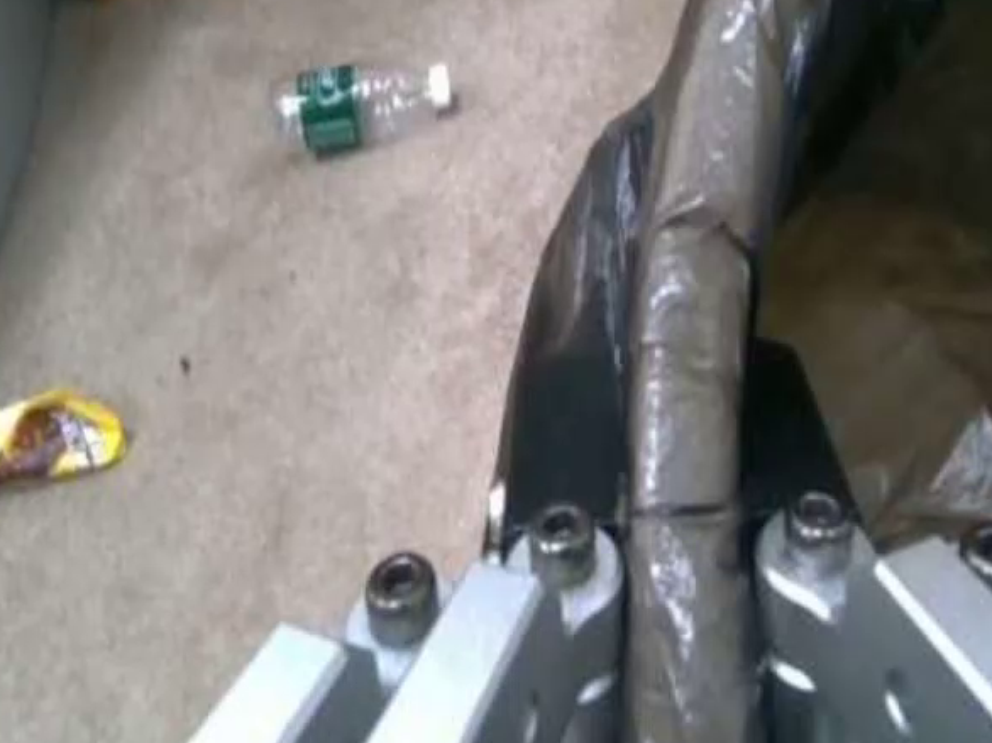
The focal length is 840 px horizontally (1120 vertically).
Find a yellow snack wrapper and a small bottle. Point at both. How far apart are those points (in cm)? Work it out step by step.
Yellow snack wrapper: at (58, 434), depth ≈ 66.1 cm
Small bottle: at (346, 107), depth ≈ 80.9 cm
Difference across the image ≈ 29.0 cm
Depth difference = 80.9 - 66.1 = 14.8 cm
Total distance = √(difference across the image² + depth difference²) = √(29.0² + 14.8²) = 32.6 cm
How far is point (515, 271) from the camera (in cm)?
73.6
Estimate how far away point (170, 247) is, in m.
0.796
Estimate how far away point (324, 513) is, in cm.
62.8
